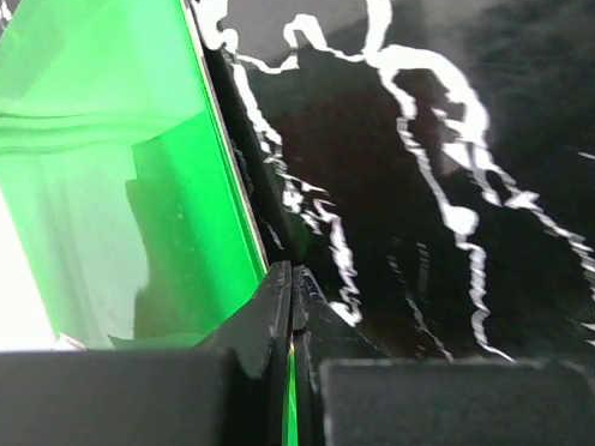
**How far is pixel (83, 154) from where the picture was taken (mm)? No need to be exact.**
approx. 238 millimeters

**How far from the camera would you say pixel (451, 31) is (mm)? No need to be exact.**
approx. 90 millimeters

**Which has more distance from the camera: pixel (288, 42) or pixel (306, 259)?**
pixel (306, 259)

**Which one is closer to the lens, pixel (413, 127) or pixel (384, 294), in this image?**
pixel (413, 127)

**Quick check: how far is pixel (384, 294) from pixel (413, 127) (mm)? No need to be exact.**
approx. 50 millimeters

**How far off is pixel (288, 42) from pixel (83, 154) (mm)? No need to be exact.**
approx. 160 millimeters

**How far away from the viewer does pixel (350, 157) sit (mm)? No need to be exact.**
approx. 121 millimeters

